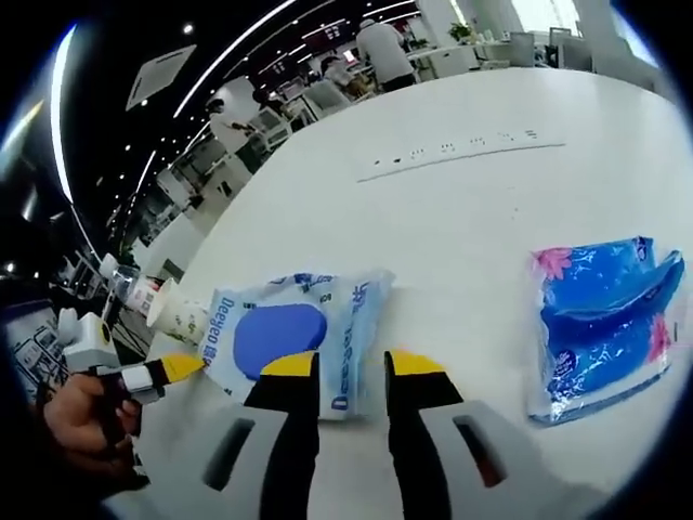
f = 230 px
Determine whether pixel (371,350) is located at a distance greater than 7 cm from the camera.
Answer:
Yes.
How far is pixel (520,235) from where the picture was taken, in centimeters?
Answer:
14.1 cm.
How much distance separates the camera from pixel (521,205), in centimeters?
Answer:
15.5 cm.
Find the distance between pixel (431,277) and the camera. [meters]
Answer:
0.161 m.
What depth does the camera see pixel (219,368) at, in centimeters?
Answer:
18.7 cm.
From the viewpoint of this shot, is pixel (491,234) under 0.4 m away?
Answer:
Yes.
